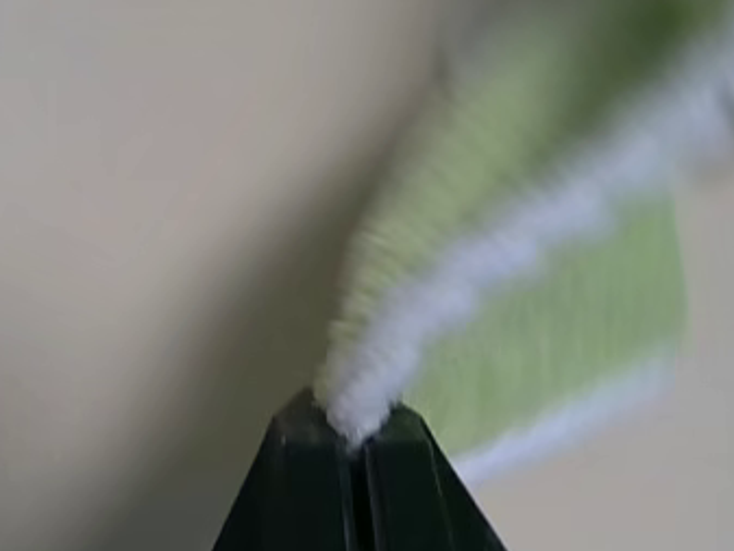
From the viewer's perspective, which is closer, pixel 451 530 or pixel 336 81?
pixel 451 530

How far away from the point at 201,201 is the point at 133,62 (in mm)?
42

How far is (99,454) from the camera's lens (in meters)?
0.140

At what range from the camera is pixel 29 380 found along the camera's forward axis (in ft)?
0.466

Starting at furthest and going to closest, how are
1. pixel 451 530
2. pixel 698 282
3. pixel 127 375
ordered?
1. pixel 698 282
2. pixel 127 375
3. pixel 451 530

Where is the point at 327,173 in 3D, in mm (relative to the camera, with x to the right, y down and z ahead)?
(-9, -23, 199)

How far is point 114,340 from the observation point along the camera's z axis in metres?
0.153

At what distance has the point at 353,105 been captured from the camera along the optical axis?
21.6 cm

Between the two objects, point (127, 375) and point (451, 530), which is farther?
point (127, 375)

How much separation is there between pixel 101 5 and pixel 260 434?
0.114 meters

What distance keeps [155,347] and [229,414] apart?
0.019 m

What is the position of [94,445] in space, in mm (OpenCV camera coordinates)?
(-47, 29, 140)

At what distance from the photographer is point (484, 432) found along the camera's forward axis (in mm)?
151

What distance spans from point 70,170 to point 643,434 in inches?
5.18

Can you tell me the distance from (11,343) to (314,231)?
0.230 ft

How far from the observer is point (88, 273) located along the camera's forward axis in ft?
0.522

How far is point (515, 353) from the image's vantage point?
0.525 ft

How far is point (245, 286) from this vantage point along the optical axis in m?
0.172

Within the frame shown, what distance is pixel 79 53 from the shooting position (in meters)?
0.190

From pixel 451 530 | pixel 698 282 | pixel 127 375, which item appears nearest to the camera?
pixel 451 530

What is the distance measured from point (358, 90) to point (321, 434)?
137 millimetres

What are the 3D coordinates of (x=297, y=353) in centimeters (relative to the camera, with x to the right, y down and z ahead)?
(-1.4, 1.6, 16.8)

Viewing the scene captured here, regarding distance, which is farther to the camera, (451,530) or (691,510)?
(691,510)
